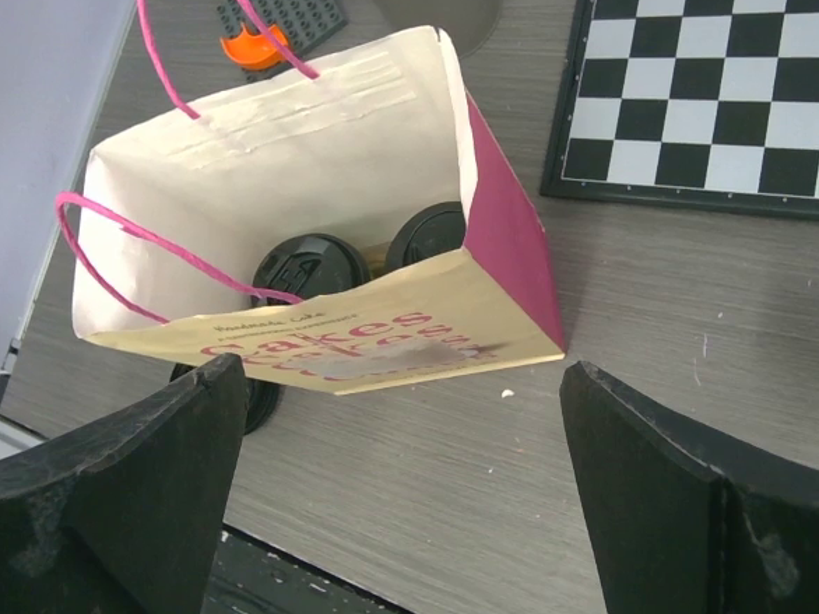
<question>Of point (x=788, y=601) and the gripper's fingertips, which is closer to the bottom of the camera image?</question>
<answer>Point (x=788, y=601).</answer>
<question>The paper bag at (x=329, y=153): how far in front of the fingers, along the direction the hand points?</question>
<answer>Roughly 0.222m.</answer>
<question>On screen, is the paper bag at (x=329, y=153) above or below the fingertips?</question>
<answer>Above.</answer>
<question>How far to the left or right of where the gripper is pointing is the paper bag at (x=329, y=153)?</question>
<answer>Left by 0.048m.</answer>
